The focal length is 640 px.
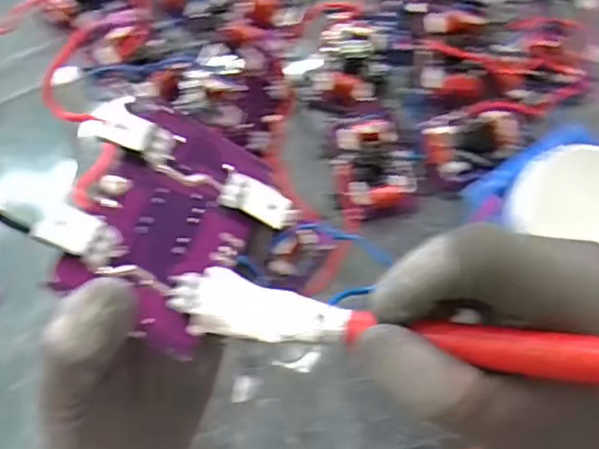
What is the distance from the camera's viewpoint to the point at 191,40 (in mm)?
602

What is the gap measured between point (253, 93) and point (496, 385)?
412 mm

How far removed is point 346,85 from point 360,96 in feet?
0.058

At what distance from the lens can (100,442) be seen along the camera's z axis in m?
0.260

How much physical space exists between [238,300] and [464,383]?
0.304 ft

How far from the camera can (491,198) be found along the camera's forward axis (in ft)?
1.658

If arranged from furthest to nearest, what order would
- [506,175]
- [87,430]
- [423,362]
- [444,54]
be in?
[444,54] → [506,175] → [87,430] → [423,362]

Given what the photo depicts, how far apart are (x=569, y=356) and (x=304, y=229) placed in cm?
34.9

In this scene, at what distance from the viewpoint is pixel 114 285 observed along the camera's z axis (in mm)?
234

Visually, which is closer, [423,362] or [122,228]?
[423,362]

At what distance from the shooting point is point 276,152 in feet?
1.873

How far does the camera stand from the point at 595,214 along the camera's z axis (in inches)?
17.89

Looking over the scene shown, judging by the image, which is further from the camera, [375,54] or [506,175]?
[375,54]

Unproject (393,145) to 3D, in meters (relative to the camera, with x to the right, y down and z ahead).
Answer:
(0.083, -0.070, 0.573)

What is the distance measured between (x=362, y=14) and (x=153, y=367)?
434 mm

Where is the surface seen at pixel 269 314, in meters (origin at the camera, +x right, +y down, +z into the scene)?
(-0.012, 0.035, 0.249)

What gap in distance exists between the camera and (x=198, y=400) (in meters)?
0.296

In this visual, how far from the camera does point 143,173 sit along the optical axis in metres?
0.268

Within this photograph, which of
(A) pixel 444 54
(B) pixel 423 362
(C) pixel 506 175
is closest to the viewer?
(B) pixel 423 362

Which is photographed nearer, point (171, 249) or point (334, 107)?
point (171, 249)

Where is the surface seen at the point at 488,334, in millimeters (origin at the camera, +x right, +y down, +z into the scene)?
(60, 35, 209)

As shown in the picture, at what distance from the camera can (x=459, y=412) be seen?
207 mm
